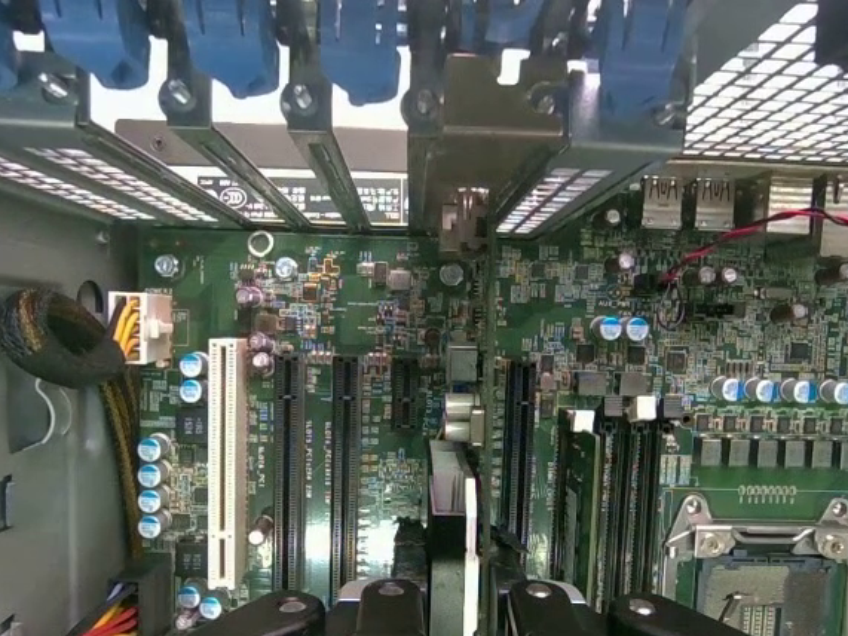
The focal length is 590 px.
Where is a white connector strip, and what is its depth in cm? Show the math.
Position in the image: (227, 352)
Edges: (227, 339), (227, 587)
Apparent size = 587 - 339 = 248 px
True size: about 8.5 cm
Depth = focal length * true size / apparent size = 590 * 8.5 / 248 = 20.2 cm
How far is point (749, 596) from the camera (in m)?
0.22
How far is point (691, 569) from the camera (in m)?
0.22
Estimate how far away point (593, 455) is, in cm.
18.8
